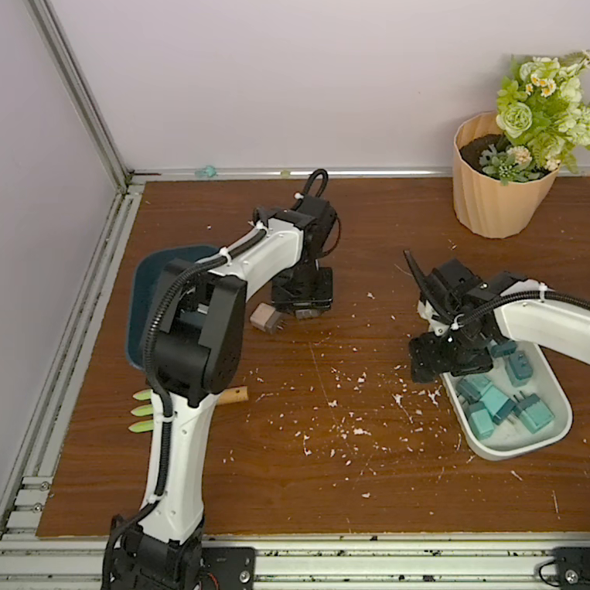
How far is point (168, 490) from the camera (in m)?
0.624
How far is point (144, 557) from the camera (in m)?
0.653
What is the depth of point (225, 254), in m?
0.624
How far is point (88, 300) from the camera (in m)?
1.082
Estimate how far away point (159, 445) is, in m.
0.613
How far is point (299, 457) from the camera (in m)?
0.855
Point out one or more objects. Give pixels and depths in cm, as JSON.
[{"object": "teal plug", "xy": [496, 404], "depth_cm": 87.0}, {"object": "teal plug", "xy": [481, 422], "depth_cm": 84.2}, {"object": "teal plug lone", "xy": [519, 369], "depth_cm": 89.1}, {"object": "green artificial flower plant", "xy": [543, 112], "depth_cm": 94.3}, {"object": "peach ribbed flower pot", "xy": [486, 205], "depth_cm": 103.4}]
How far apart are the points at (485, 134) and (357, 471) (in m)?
0.665
